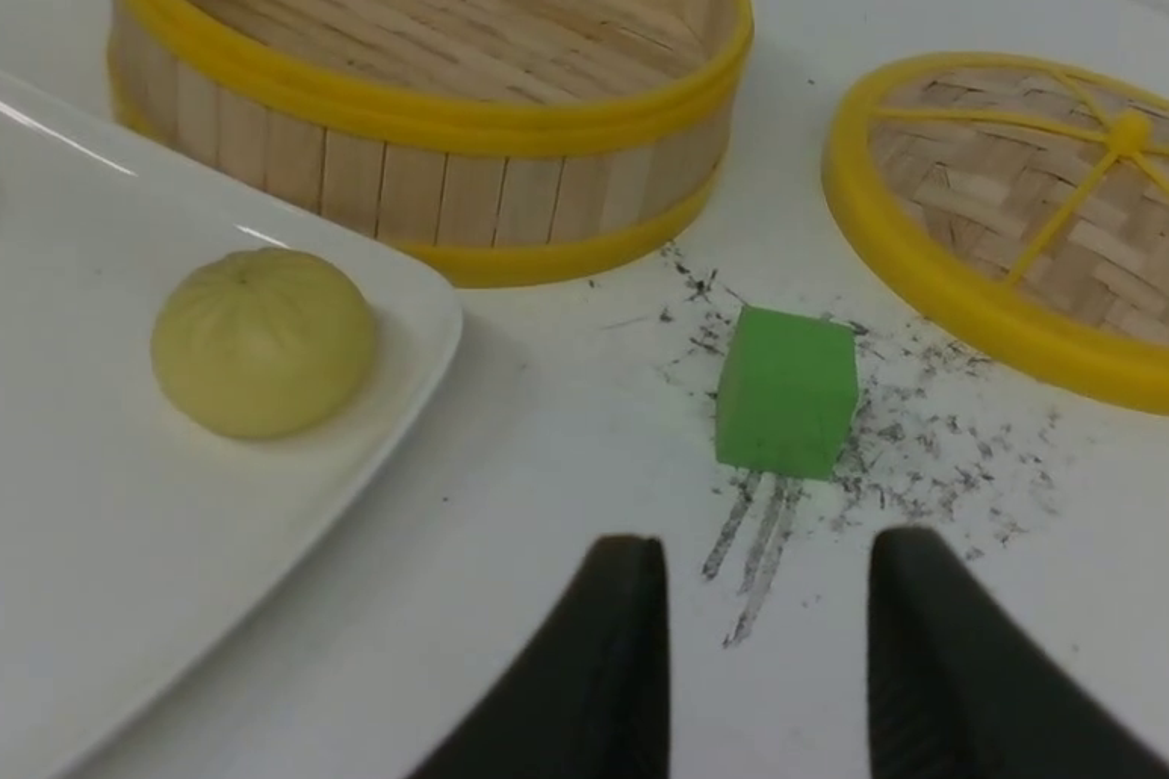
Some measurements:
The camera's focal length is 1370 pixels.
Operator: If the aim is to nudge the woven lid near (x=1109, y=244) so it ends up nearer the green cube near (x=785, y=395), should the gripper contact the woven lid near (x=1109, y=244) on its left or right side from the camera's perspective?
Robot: right
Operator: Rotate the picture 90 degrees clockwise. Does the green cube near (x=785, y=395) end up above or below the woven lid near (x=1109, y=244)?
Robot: above
